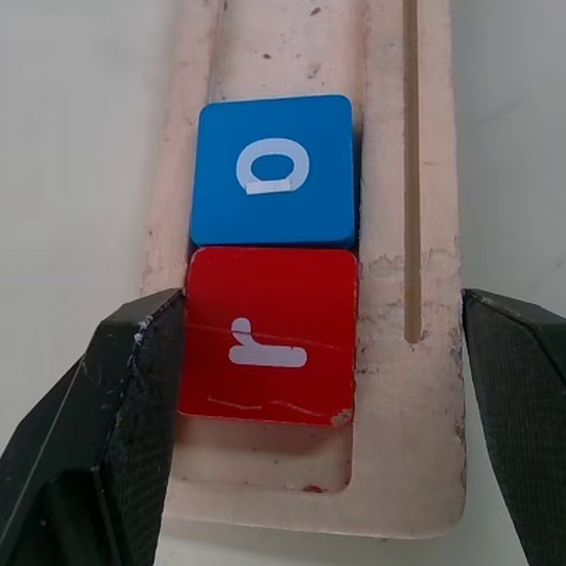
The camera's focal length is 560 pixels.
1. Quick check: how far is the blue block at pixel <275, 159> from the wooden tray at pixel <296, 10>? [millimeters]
Approximately 40 mm
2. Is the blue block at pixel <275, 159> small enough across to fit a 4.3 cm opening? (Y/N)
Y
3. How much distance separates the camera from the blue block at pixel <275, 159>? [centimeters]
Approximately 11.4 cm
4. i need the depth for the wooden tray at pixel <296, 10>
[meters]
Approximately 0.127 m
